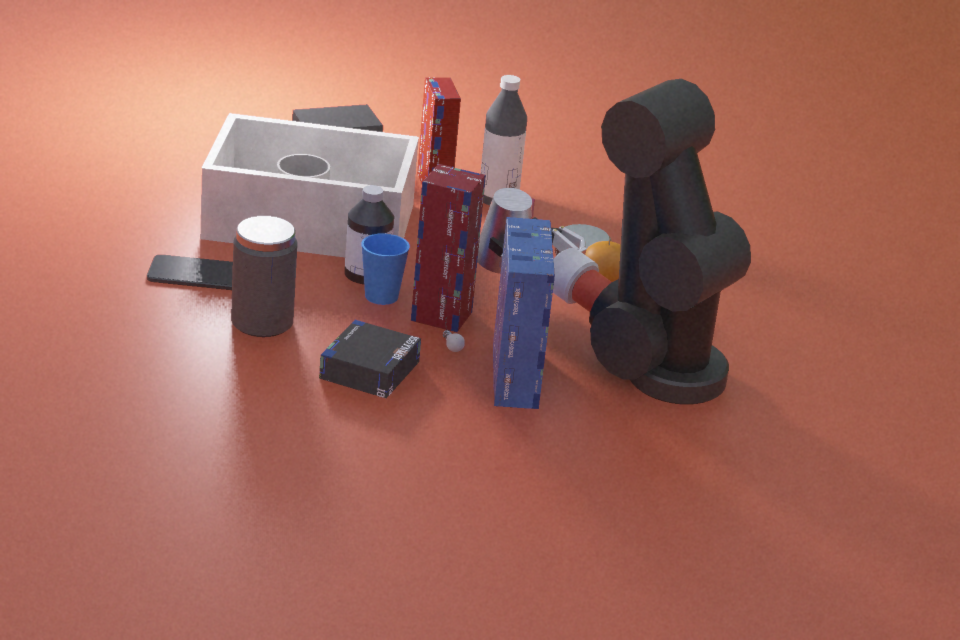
Find the depth of the box at (523, 313).
[A] 1.31 m
[B] 2.79 m
B
Find the distance between the phone at (191, 271) and the camera.
[A] 3.09 m
[B] 1.77 m
[C] 5.42 m
[D] 9.49 m
A
Guess how far the cup at (383, 267) is from the lens.
[A] 3.03 m
[B] 1.40 m
A
What depth would a depth sensor at the camera report for the spot at (88, 362)?
[A] 6.24 m
[B] 2.87 m
B
Say the depth of the spot at (360, 127).
[A] 5.06 m
[B] 3.36 m
B
